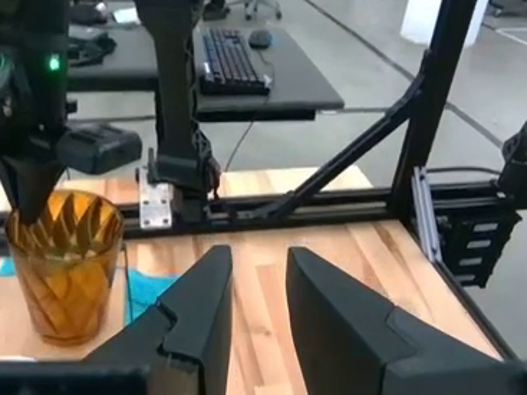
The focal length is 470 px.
Before I do anything, I need to know how wide the amber tumbler is. Answer in cm.
Answer:
Approx. 8.1 centimetres
The amber tumbler — depth? Answer in cm.
Answer:
Approx. 36.7 centimetres
How much does the amber tumbler measure along its longest side? Answer in cm.
Answer:
Approx. 12.5 centimetres
